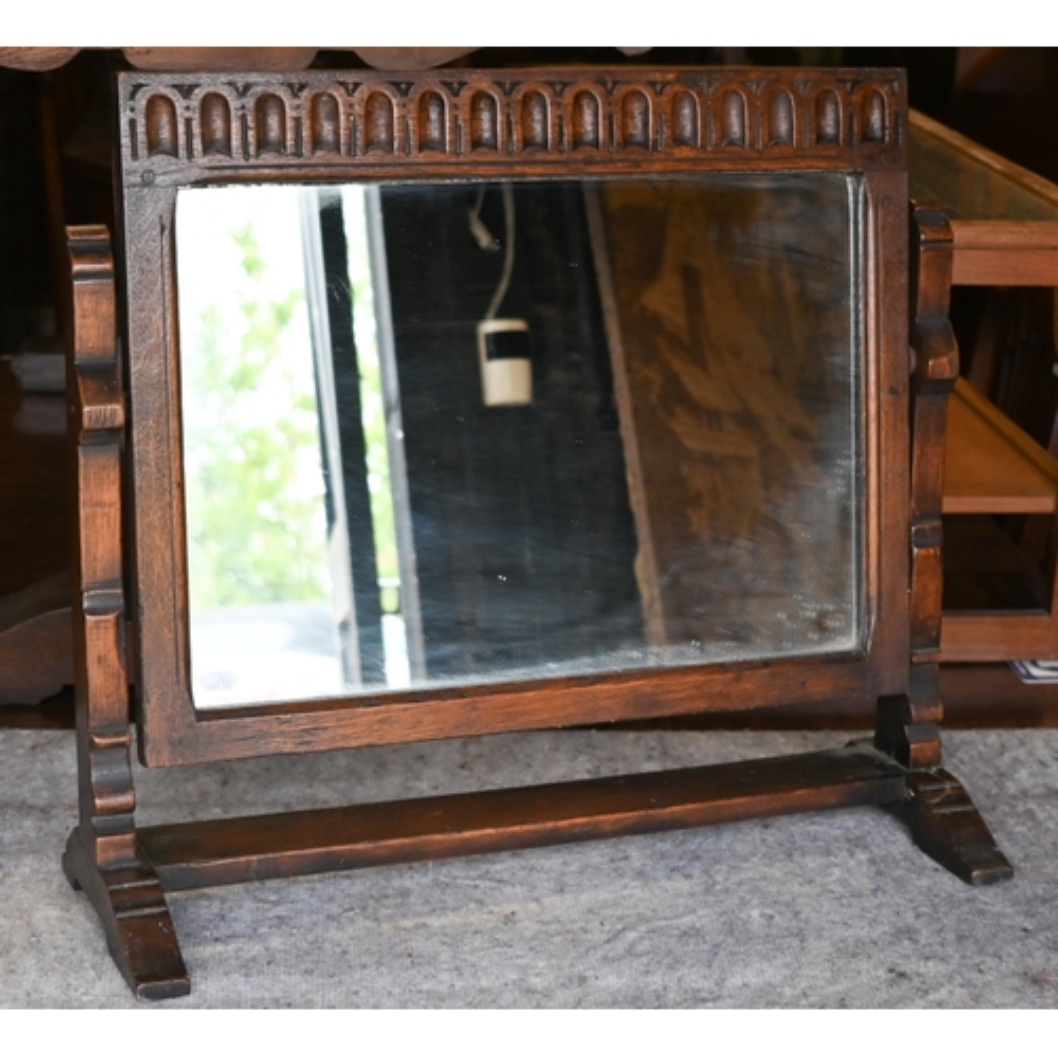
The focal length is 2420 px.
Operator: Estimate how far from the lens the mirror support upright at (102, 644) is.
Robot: approx. 1.51 m
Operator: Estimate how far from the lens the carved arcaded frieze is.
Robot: approx. 1.54 m
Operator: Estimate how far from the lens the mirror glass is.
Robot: approx. 1.64 m
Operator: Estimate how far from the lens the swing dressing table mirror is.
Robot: approx. 1.63 m
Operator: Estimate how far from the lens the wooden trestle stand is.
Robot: approx. 1.65 m
